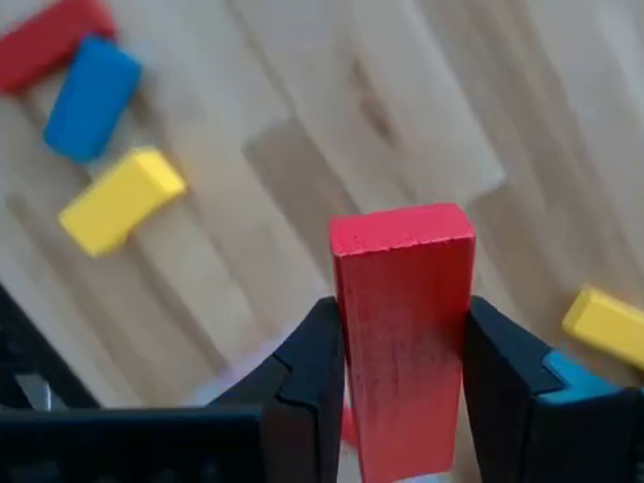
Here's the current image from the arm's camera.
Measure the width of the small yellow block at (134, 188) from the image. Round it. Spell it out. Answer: three centimetres
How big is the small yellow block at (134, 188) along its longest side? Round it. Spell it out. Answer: seven centimetres
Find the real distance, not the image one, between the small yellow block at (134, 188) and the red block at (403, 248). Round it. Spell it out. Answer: twenty centimetres
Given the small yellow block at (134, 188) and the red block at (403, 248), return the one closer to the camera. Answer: the red block
